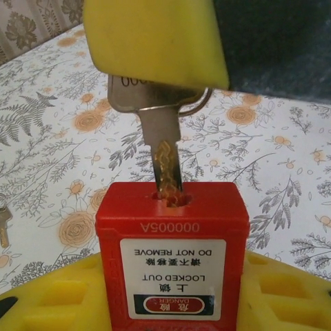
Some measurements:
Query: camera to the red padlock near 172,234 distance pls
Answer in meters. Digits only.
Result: 0.066
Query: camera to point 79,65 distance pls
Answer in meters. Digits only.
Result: 0.495
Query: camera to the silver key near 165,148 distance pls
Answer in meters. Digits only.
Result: 0.065
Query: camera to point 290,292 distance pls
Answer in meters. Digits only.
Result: 0.071
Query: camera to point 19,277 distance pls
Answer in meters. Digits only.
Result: 0.258
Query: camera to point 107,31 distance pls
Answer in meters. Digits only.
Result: 0.053
